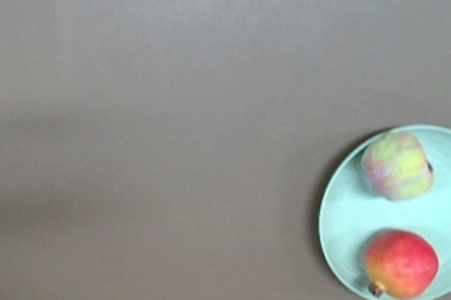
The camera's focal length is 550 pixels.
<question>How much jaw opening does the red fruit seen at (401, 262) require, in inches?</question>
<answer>3.0 in.</answer>
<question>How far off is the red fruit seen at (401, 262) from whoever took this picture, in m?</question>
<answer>0.617 m.</answer>
